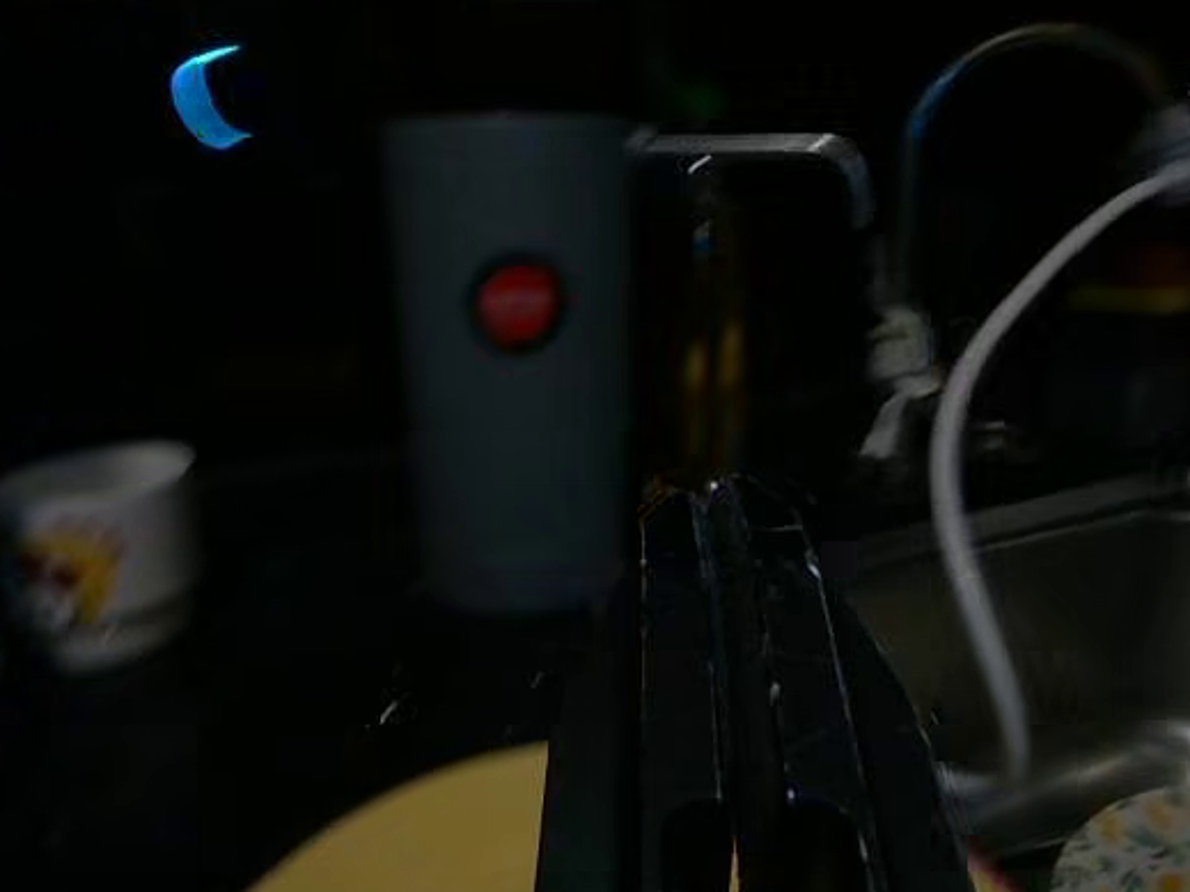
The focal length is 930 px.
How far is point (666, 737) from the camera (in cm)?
7.0
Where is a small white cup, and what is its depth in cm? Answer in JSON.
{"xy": [88, 546], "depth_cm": 39.8}
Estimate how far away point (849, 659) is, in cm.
7.8
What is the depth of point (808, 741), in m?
0.07
